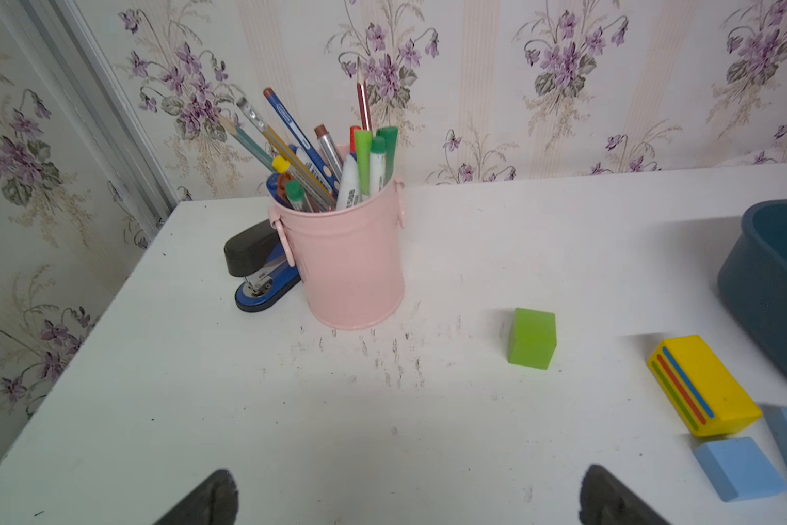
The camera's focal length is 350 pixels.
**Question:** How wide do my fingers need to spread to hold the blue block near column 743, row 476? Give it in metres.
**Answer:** 0.034 metres.

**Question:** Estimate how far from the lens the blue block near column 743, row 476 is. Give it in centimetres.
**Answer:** 19.9 centimetres.

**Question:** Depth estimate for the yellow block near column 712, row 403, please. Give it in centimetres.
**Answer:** 21.4 centimetres.

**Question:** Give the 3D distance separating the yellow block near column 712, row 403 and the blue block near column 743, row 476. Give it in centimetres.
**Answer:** 3.8 centimetres.

